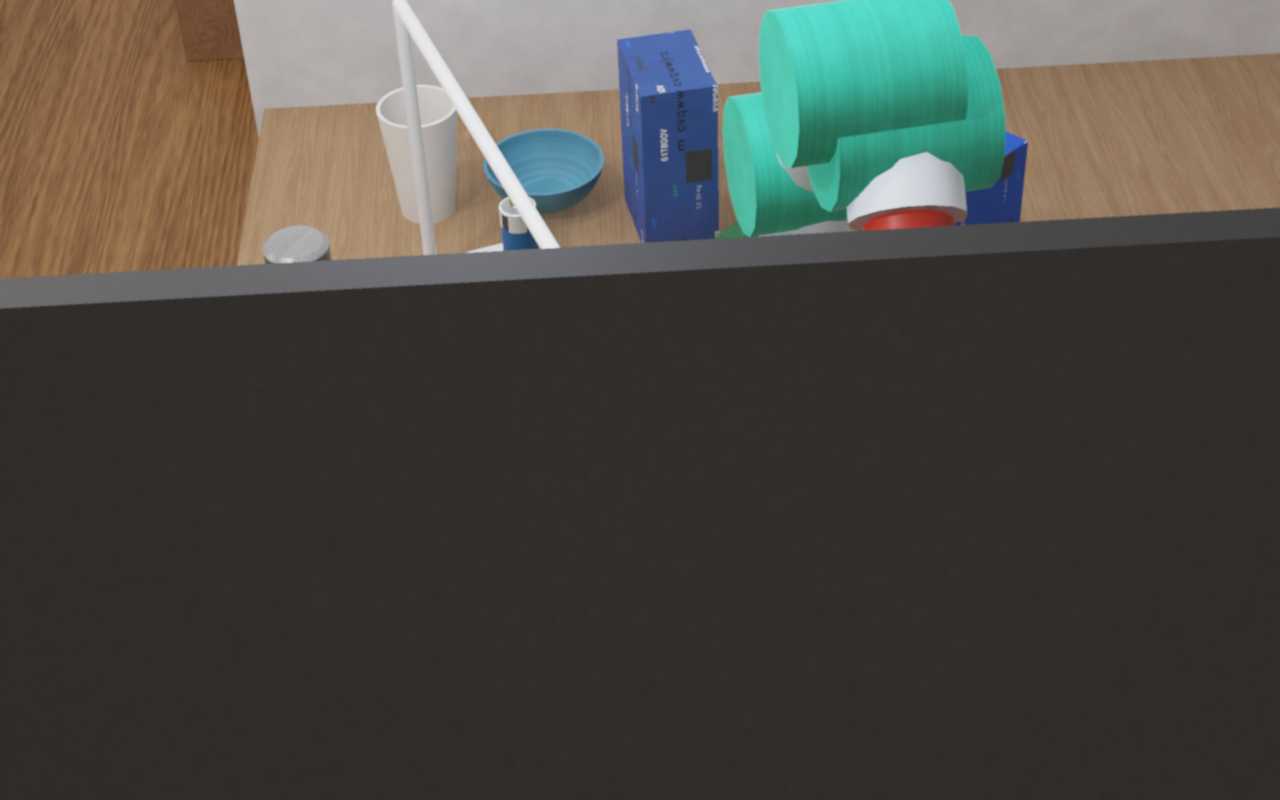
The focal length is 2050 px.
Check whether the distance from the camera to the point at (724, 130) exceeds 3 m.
no
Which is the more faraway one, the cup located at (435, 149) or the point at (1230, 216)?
the cup located at (435, 149)
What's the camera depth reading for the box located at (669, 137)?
~1.75 m
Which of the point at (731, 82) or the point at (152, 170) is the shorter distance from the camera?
the point at (731, 82)
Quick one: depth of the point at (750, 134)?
~1.53 m
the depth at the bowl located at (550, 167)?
~1.93 m
